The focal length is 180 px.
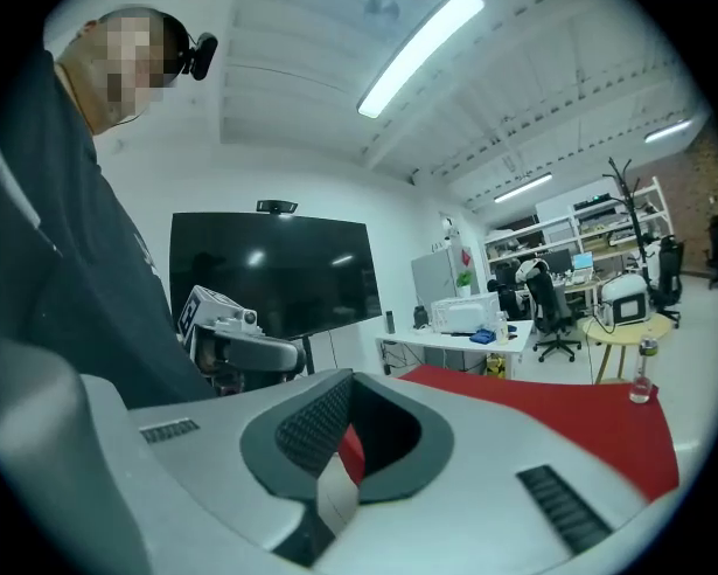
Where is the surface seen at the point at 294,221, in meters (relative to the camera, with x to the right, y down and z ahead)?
(-0.390, -0.402, 0.997)

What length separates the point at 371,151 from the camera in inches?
71.96

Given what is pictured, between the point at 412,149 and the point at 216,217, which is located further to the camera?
the point at 412,149

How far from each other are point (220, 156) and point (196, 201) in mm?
529

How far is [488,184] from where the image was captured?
2.830 m

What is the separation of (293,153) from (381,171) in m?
1.189

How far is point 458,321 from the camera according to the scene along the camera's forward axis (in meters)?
1.194

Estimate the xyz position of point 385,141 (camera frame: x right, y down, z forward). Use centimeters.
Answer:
(31.2, -161.9, 162.6)

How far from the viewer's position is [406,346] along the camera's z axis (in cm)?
185.4

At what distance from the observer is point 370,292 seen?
4.111ft

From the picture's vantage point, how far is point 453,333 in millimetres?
1241

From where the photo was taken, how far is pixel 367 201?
191.9 cm

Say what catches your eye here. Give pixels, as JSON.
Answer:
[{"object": "bottle", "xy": [642, 382]}]

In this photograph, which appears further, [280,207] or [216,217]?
[280,207]

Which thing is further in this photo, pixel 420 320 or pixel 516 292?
pixel 516 292

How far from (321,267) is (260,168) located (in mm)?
1220

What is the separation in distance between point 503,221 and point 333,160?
4648mm

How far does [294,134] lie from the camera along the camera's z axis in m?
1.458
